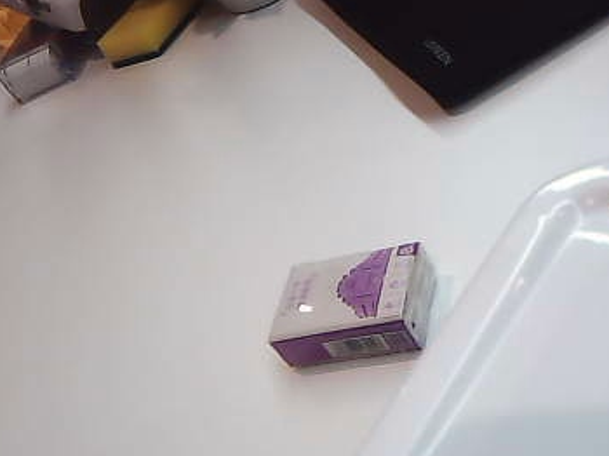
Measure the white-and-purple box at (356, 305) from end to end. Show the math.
True size ≈ 8.1 cm
Opposite edges: (275, 318), (433, 293)
Size in pixels = √((433 − 275)² + (318 − 293)²) = 160 px
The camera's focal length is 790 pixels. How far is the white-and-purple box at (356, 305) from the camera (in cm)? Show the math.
Distance from the camera = focal length × true size ÷ size in pixels = 790 × 8.1 ÷ 160 = 40.0 cm
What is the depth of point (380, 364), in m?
0.388
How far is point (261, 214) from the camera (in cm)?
52.9
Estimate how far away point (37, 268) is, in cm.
60.9
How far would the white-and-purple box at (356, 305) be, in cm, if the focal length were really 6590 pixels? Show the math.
Distance from the camera = focal length × true size ÷ size in pixels = 6590 × 8.1 ÷ 160 = 333.6 cm
